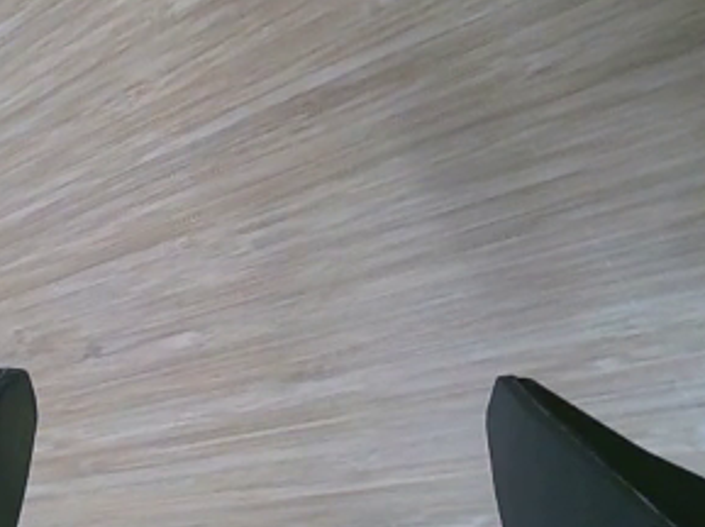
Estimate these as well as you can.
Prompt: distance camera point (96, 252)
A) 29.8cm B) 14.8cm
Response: A) 29.8cm

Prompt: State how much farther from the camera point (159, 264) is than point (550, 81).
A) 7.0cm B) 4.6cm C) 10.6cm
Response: A) 7.0cm

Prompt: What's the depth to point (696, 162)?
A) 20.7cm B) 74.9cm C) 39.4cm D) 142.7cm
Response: A) 20.7cm

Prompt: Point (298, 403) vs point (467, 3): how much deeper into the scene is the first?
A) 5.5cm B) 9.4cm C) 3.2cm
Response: A) 5.5cm

